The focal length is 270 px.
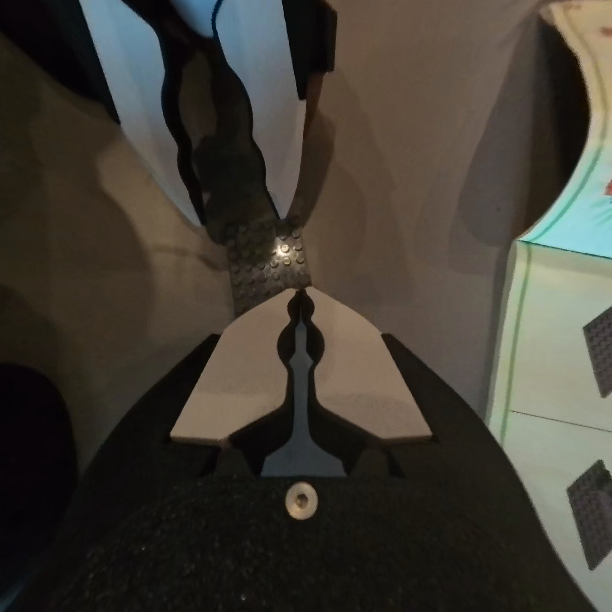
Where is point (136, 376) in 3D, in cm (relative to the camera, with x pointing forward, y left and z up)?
(16.3, 10.2, -4.2)

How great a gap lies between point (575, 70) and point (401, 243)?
0.168 metres

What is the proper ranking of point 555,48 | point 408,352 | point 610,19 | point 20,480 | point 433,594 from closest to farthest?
point 433,594 < point 408,352 < point 20,480 < point 610,19 < point 555,48

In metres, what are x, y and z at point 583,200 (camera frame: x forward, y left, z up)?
(0.143, -0.142, 0.054)

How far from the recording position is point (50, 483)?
0.145 metres

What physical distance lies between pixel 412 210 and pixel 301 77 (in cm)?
10.0

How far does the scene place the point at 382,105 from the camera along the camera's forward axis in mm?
184

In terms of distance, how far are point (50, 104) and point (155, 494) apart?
26.0 cm

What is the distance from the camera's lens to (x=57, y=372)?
163mm

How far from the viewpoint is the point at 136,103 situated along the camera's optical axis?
4.67 inches

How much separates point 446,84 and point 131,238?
0.757 ft

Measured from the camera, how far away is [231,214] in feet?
0.575

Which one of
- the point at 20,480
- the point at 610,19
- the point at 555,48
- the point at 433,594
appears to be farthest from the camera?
the point at 555,48

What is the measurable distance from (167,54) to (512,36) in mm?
227

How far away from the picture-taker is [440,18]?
19.1cm

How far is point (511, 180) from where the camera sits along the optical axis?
178mm

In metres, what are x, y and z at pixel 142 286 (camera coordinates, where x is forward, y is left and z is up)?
(0.170, 0.102, 0.012)

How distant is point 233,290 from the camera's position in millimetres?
169

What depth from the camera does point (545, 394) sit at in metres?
0.160

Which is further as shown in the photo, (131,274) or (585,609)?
(131,274)

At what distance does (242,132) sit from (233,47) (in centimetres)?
7.7

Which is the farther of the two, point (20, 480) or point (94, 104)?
point (94, 104)
